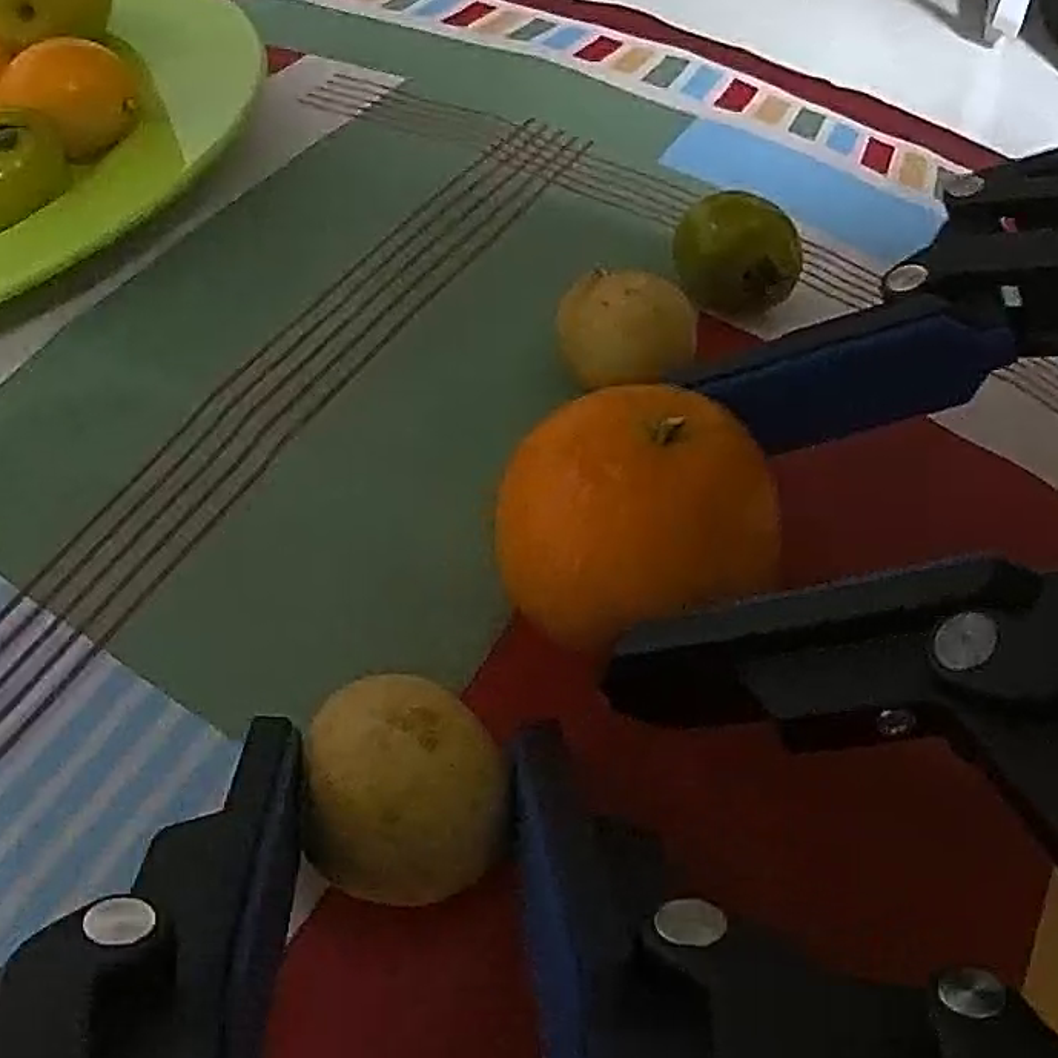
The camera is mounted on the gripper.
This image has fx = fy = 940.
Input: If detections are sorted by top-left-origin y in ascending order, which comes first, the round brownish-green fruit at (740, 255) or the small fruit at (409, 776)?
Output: the round brownish-green fruit
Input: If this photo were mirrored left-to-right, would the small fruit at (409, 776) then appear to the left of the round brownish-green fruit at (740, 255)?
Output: no
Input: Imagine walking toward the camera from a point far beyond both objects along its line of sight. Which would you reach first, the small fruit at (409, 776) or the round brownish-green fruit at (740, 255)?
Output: the round brownish-green fruit
